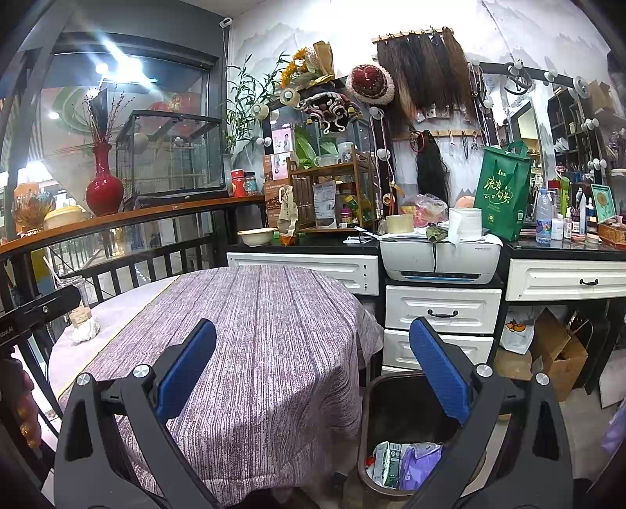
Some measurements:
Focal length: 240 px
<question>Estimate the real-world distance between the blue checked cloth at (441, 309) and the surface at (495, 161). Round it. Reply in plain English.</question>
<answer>I can't see the blue checked cloth here.</answer>
<question>How far apart are the surface at (408, 237) and the surface at (386, 401) in real space, point to point? Round it. Reply in plain English.</question>
<answer>About 49 cm apart.</answer>
<question>Where in the image do you see a printer, and how far from the camera (in cm)?</question>
<answer>(438, 259), 67 cm</answer>
<question>Point to a dark trash bin, then give the depth in cm.</question>
<answer>(395, 396), 46 cm</answer>
